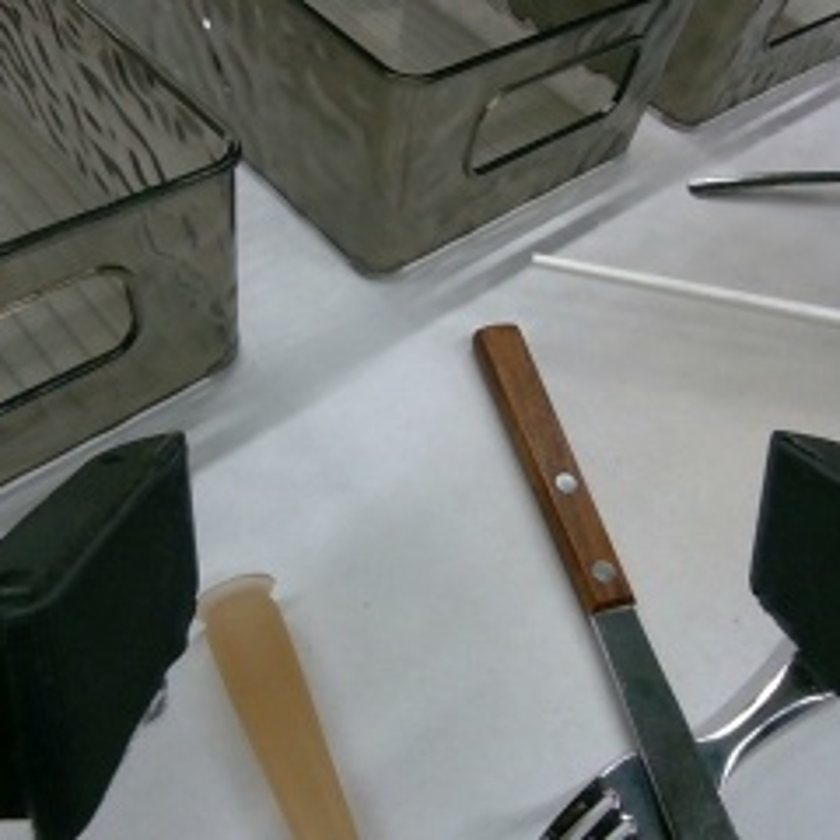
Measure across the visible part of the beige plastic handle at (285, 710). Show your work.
True size ~ 1.7 cm
Edges: (242, 726), (314, 701)
Size in the image = sqrt((314 - 242)**2 + (726 - 701)**2) = 76 px
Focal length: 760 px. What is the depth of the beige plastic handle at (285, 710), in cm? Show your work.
Depth = focal length * true size / size in the image = 760 * 1.7 / 76 = 17.0 cm
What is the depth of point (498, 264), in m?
0.279
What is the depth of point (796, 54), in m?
0.365
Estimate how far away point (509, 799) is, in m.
0.176
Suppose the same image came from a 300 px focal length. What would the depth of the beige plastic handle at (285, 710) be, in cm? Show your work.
Depth = focal length * true size / size in the image = 300 * 1.7 / 76 = 6.7 cm
